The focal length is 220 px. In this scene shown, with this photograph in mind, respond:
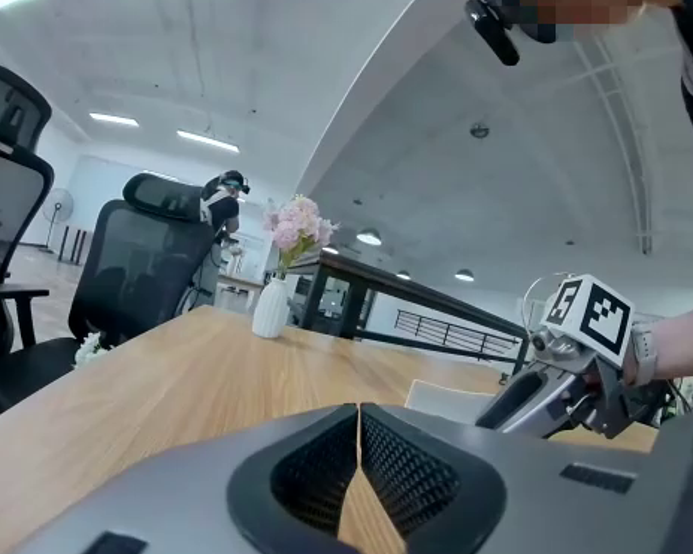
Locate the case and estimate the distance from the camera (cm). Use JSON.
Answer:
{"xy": [453, 396], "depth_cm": 25.3}

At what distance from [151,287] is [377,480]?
961mm

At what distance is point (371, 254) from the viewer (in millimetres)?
6905

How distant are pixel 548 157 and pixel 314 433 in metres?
3.863

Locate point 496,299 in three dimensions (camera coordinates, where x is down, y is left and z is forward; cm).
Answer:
(57.7, -409.8, 543.0)

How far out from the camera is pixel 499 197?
3392mm

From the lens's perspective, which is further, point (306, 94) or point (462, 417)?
point (306, 94)

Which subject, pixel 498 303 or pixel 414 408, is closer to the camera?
pixel 414 408

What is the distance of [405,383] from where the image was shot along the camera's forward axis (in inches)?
16.20

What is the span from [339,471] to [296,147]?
515.4 centimetres

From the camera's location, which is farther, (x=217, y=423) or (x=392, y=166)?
(x=392, y=166)

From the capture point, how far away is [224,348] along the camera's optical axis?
0.328 m

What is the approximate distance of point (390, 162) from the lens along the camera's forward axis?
3.577m

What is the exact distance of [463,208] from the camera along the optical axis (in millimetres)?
4048

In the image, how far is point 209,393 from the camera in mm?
196

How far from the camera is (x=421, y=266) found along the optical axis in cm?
636.9

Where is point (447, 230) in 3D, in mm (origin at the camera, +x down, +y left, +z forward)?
(-1124, -2388, 5043)

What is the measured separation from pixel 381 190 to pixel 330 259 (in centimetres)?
412.1
